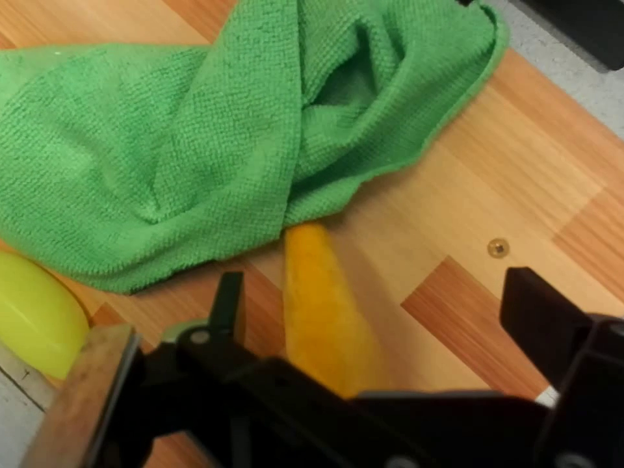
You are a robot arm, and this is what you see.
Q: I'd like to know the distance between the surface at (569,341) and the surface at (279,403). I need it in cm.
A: About 8.7 cm
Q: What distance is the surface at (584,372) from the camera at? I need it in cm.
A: About 9.6 cm
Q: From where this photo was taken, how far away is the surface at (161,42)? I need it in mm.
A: About 221 mm
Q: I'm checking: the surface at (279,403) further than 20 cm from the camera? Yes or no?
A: No
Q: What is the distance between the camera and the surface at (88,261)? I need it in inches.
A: About 8.0 in
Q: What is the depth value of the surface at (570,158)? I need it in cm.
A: About 20.0 cm
